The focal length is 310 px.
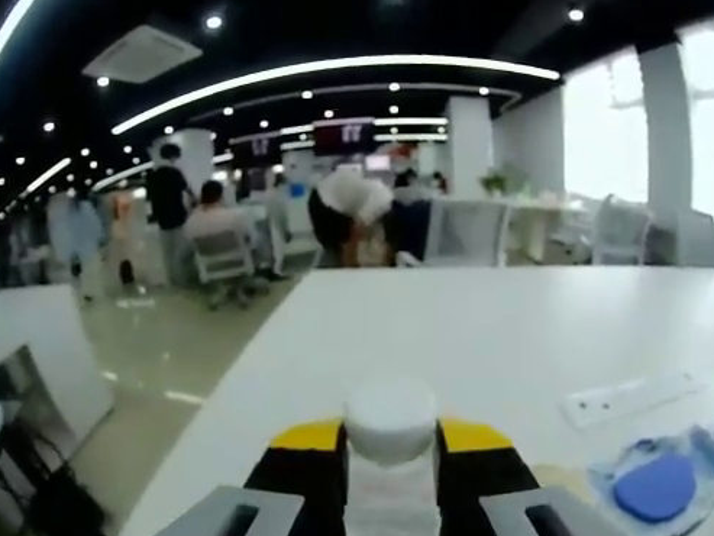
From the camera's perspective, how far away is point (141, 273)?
3.640m

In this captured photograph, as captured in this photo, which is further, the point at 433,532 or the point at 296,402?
the point at 296,402

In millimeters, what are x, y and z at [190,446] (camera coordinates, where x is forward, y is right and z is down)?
(259, -189, 189)

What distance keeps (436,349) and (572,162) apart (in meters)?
4.294

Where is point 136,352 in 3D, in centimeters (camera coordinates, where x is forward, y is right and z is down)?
(205.3, -190.1, 66.9)

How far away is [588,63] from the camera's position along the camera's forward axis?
2.341 m

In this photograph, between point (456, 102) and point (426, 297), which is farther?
point (456, 102)

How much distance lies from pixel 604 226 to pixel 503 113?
4.581 meters

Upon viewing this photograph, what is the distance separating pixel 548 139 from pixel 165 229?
5.274 m

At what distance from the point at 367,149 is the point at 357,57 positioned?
4.771 feet

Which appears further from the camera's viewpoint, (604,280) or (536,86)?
(536,86)

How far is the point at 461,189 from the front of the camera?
4.956m

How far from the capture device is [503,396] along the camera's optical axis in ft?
1.018

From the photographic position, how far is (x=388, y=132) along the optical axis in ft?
16.568

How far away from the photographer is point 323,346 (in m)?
0.464

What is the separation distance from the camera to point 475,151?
15.840ft

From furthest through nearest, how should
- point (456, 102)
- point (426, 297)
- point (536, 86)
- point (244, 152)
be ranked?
point (456, 102) > point (536, 86) > point (244, 152) > point (426, 297)

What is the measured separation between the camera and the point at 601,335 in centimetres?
39.0

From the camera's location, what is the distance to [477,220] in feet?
4.901

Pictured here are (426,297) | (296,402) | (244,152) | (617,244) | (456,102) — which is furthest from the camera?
(456,102)

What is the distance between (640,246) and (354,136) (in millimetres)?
2677

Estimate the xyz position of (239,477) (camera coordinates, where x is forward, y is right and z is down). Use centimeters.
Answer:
(22.7, -11.8, 19.4)

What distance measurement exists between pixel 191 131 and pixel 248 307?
384.7 cm
